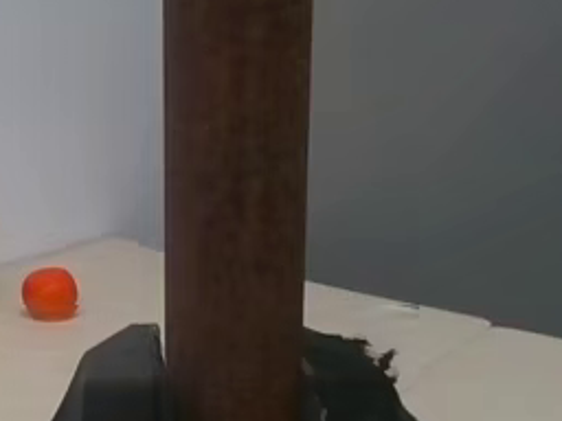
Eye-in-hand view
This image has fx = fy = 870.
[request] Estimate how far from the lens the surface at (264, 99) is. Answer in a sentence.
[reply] It's 0.071 m away.
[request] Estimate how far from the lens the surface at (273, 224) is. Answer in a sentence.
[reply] It's 0.073 m away.
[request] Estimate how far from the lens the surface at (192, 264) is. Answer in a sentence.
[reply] It's 0.073 m away.
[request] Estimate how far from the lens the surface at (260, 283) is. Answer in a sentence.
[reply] It's 0.073 m away.
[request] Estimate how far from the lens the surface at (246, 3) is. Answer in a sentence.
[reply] It's 0.069 m away.
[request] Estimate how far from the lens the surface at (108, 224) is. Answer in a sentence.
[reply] It's 0.846 m away.
